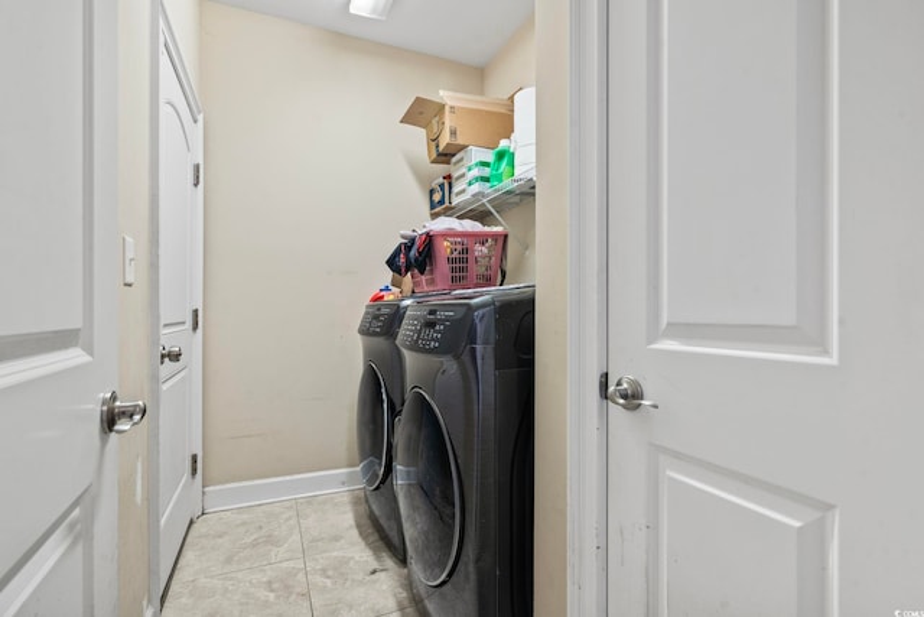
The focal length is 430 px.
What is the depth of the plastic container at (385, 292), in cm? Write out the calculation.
Endpoints: (369, 299), (401, 294)
True size ≈ 18.8 cm
Size in pixels = √((401 - 369)² + (299 - 294)²) = 32 px
Depth = focal length × true size / size in pixels = 430 × 18.8 / 32 = 252.6 cm
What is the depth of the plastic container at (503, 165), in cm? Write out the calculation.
Endpoints: (501, 139), (501, 183)
True size ≈ 22.2 cm
Size in pixels = 183 - 139 = 44 px
Depth = focal length × true size / size in pixels = 430 × 22.2 / 44 = 217.0 cm
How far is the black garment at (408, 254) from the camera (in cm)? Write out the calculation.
Endpoints: (385, 260), (430, 259)
True size ≈ 21.1 cm
Size in pixels = √((430 - 385)² + (260 - 259)²) = 45 px
Depth = focal length × true size / size in pixels = 430 × 21.1 / 45 = 201.6 cm
